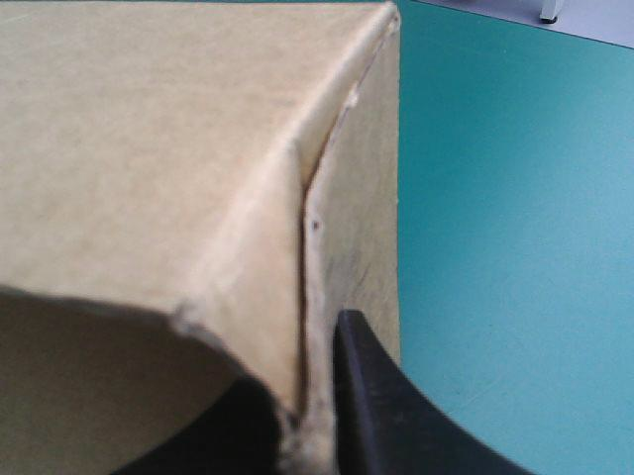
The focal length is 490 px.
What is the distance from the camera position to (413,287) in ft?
0.92

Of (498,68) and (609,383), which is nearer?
(609,383)

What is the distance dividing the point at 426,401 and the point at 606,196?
27.2 cm

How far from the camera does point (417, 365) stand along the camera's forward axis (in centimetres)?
25.0

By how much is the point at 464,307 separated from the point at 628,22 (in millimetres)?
306

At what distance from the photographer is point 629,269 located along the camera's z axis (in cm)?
26.5

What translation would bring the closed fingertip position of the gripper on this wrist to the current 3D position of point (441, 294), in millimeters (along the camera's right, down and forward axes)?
(69, 13, 152)

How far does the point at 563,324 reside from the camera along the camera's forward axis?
0.828 ft

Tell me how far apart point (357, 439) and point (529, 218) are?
261 millimetres

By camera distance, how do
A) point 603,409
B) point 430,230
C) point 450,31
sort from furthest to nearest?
point 450,31 > point 430,230 > point 603,409

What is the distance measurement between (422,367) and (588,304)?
0.09 meters

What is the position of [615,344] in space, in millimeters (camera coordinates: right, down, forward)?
(146, 64, 241)

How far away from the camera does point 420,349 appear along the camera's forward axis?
0.26 m

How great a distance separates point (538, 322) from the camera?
0.26m

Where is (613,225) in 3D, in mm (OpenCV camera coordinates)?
(171, 6, 284)

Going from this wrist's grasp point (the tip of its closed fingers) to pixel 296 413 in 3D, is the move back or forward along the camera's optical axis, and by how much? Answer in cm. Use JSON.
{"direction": "back", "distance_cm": 4.6}

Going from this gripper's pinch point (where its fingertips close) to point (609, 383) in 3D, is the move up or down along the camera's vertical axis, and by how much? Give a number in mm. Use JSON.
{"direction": "down", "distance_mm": 47}

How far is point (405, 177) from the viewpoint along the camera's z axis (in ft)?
1.10

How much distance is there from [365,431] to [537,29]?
17.13 inches

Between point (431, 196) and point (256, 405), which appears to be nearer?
point (256, 405)

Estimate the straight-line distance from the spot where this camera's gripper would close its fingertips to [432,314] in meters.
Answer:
0.16

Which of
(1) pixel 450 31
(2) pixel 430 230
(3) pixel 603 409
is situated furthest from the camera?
(1) pixel 450 31

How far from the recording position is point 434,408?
7.8 centimetres

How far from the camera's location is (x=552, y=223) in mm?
292

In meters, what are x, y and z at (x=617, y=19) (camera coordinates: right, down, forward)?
(0.250, -0.162, 0.409)

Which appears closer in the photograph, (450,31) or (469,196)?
(469,196)

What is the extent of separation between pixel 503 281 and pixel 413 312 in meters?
0.05
